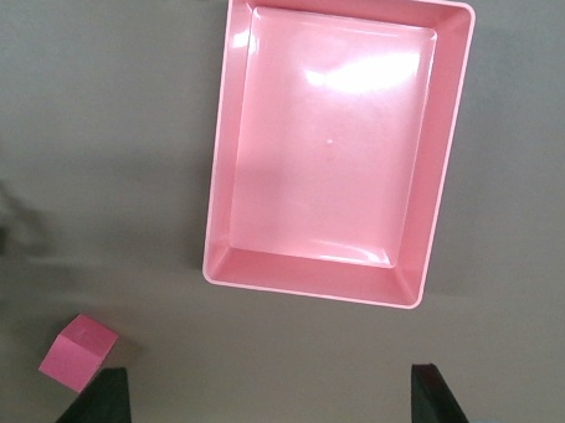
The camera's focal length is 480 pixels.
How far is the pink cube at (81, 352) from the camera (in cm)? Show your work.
Real span ≈ 6.3 cm
Edge pixels: (56, 338), (100, 364)
Apparent span = √((100 - 56)² + (364 - 338)²) = 51 px
Depth = focal length · real span / apparent span = 480 · 6.3 / 51 = 59.3 cm
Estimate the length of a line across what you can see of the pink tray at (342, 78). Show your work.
Real span ≈ 24.4 cm
Edge pixels: (217, 127), (448, 157)
Apparent span = √((448 - 217)² + (157 - 127)²) = 233 px
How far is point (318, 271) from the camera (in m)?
0.591
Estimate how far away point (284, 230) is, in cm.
61.7
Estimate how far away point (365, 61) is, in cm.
57.2
